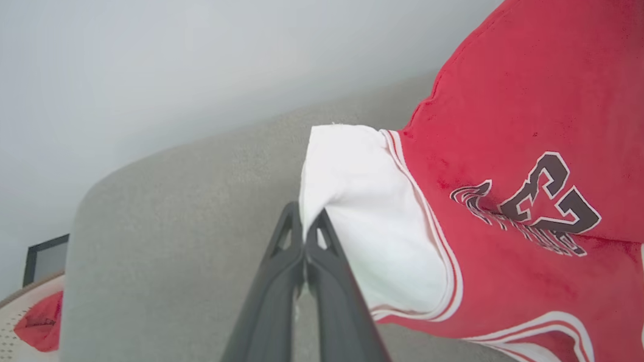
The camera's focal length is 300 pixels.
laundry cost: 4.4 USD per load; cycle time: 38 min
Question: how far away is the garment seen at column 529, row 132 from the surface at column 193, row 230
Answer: 14.2 in.

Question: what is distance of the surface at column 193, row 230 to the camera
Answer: 13.1 in.

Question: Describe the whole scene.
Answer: A dark two-fingered gripper is holding the white part of a red and white jersey with lettering and numbers on it. The jersey lies over a rounded grey surface in front of a pale wall. At the lower left there is part of a light-coloured container with something red in it.

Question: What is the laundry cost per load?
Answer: 4.4 USD per load

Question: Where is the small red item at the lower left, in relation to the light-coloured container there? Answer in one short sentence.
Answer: The red item is in the light-coloured container.

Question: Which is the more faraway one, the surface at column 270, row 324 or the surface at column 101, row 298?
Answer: The surface at column 101, row 298.

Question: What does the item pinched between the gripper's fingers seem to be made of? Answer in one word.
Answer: Fabric

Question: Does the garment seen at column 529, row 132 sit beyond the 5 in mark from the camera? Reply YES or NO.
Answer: YES.

